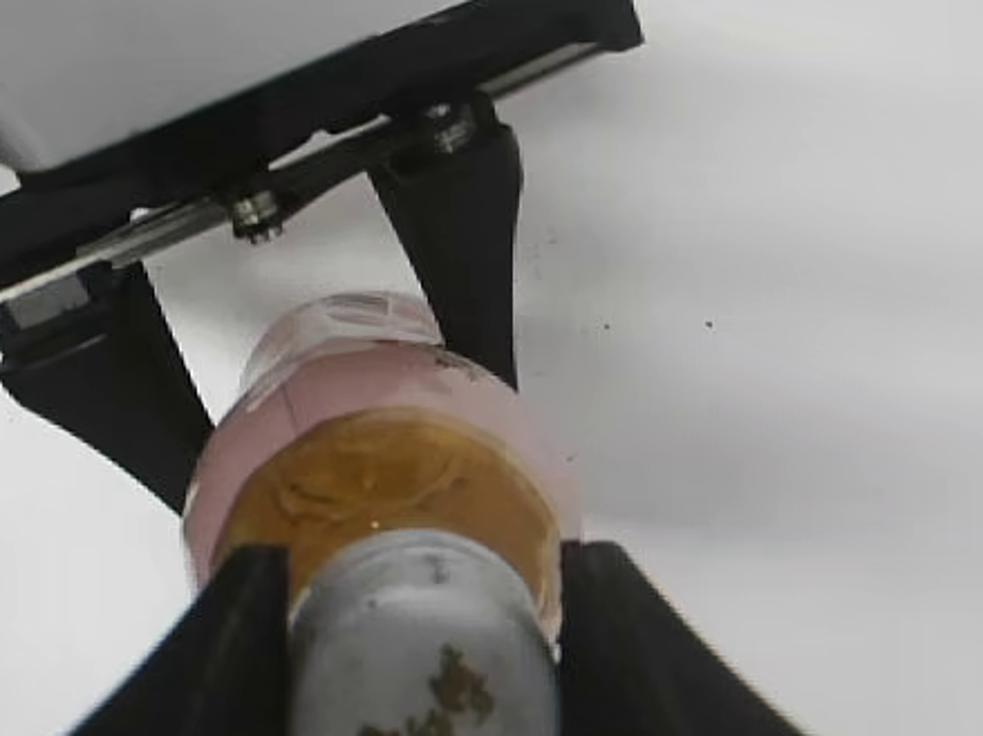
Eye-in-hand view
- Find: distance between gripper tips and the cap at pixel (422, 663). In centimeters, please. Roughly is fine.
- 2cm
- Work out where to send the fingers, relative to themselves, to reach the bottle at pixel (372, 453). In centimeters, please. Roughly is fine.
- 1cm to the left, 1cm up, 2cm forward
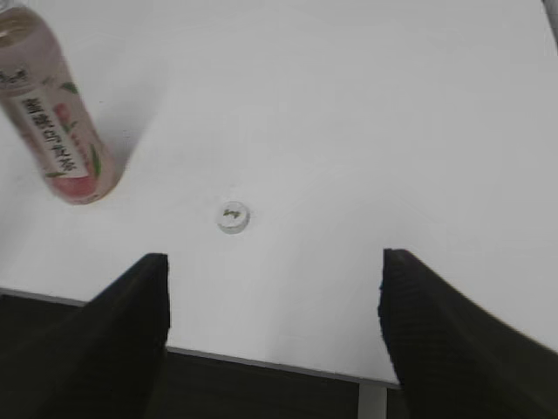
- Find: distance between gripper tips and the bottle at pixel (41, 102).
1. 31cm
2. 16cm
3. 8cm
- 1
